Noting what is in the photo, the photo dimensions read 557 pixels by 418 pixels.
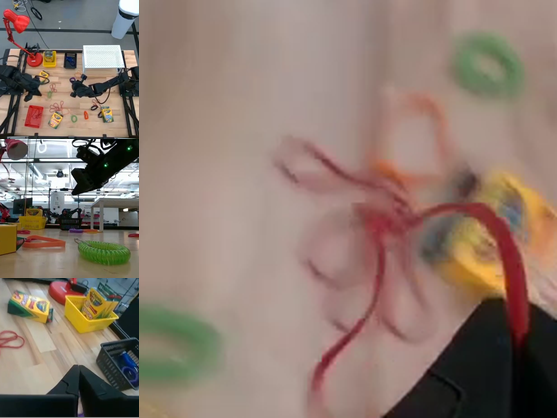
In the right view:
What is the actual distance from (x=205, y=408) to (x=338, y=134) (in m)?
0.167

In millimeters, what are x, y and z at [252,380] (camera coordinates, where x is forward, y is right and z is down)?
(301, -46, 86)

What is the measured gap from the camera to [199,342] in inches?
11.65

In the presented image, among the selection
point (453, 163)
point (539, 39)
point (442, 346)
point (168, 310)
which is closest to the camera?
point (168, 310)

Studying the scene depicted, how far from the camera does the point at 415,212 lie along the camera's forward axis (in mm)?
357

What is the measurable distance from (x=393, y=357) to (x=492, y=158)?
0.151 metres

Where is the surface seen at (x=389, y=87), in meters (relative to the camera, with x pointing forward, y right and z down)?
(0.382, 0.028, -0.078)

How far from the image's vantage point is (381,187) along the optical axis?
356 mm

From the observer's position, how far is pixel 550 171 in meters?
0.399

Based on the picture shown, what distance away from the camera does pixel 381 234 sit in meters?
0.345

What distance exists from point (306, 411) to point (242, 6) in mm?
237

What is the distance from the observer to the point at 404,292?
338 millimetres

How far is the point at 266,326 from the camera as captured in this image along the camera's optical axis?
1.022 ft

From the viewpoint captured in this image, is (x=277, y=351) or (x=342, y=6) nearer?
(x=277, y=351)

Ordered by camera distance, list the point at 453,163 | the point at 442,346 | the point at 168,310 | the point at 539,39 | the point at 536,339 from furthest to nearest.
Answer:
1. the point at 539,39
2. the point at 453,163
3. the point at 442,346
4. the point at 168,310
5. the point at 536,339

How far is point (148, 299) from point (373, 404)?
124 millimetres

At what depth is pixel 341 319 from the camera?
1.059 ft

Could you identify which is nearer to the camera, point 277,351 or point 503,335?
point 503,335

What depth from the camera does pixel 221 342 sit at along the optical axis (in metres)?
0.303

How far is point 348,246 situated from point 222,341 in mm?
83

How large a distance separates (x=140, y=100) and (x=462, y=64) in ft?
0.666

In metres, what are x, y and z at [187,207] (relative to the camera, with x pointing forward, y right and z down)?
(0.321, -0.080, -0.001)

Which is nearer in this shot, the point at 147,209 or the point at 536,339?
the point at 536,339
